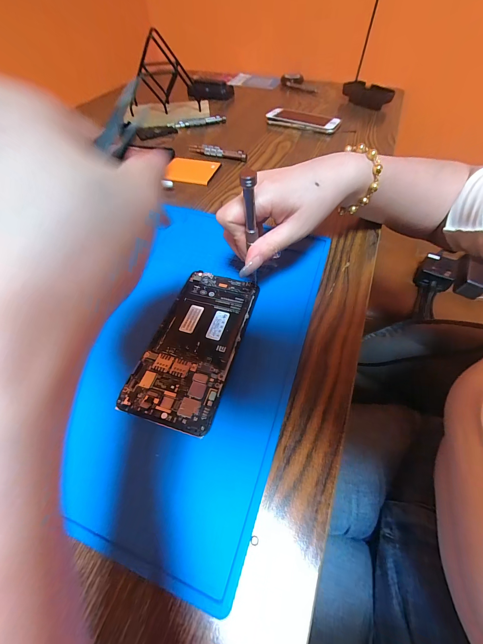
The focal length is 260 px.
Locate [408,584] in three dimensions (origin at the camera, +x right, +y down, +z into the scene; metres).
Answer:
(0.160, 0.252, 0.247)

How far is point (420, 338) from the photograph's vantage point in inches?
18.01

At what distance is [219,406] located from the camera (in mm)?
188

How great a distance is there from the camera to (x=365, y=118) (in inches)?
22.20

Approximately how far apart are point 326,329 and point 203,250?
163mm

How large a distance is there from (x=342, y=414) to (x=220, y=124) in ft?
1.92

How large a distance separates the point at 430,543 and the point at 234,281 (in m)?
0.32

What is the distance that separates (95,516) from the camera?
0.16 m

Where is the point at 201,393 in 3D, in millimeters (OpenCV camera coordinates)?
(-29, 53, 191)

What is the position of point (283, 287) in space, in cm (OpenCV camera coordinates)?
(4.3, -3.5, 26.0)

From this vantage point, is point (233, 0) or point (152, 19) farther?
point (152, 19)

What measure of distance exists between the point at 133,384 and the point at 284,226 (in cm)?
17.1

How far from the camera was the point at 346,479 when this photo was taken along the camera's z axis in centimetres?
29.2

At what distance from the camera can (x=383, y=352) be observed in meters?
0.49

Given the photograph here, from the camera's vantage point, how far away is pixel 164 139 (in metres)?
0.48

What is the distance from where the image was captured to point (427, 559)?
23.9 centimetres

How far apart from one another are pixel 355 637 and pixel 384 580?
58 mm

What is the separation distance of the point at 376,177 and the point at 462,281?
0.57 meters

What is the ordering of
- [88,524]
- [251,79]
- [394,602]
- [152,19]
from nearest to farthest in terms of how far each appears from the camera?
[88,524] < [394,602] < [251,79] < [152,19]

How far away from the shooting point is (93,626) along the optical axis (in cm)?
13.0

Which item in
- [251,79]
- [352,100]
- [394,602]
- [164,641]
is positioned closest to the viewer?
[164,641]

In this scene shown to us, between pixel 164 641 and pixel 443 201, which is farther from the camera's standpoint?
pixel 443 201

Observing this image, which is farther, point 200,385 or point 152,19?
point 152,19
